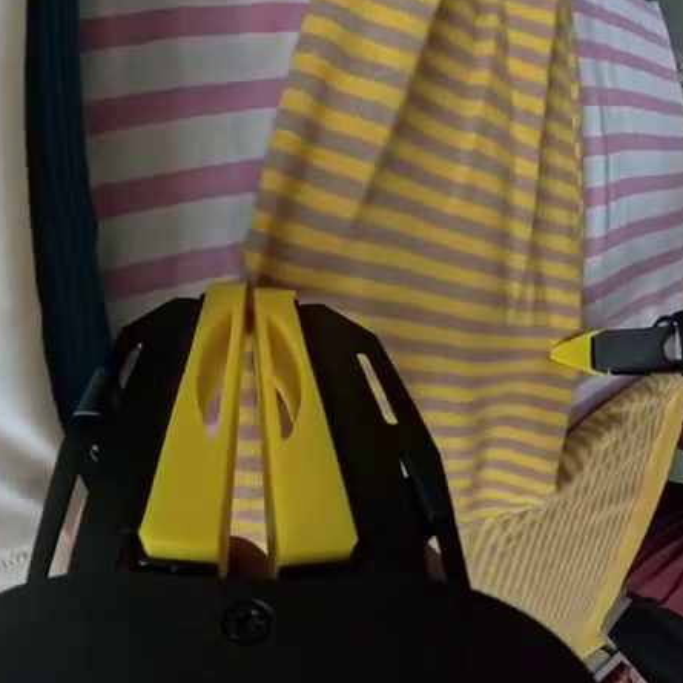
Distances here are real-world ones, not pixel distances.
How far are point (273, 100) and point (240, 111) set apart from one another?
0.041ft

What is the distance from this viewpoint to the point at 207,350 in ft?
0.309

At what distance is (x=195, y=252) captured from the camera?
0.133 meters

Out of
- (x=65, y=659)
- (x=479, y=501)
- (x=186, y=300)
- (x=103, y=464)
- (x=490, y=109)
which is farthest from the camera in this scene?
(x=479, y=501)

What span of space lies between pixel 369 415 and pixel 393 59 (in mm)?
117

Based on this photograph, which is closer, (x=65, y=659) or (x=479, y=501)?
(x=65, y=659)

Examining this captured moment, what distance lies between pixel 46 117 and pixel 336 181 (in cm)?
9.4

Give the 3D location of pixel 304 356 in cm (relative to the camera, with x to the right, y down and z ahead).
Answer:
(-0.8, 0.3, 9.7)

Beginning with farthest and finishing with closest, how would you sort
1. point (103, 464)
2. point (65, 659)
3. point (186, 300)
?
point (186, 300) → point (103, 464) → point (65, 659)

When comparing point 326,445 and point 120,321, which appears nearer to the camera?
point 326,445

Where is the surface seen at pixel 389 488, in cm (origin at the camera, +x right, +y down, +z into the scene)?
(0.9, 2.6, 7.6)

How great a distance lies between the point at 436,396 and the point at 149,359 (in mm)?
138

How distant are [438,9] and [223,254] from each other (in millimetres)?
124

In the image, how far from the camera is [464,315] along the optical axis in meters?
0.185

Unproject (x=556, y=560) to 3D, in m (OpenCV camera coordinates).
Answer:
(0.198, 0.193, 0.344)

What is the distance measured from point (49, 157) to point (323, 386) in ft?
0.261

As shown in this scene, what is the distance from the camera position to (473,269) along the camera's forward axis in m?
0.179

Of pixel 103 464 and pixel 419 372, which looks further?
pixel 419 372

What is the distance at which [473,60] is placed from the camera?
149 millimetres

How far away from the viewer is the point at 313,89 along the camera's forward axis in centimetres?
12.6

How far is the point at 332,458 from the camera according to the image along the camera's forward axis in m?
0.078

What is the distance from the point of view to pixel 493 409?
218 mm

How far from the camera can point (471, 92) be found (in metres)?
0.152
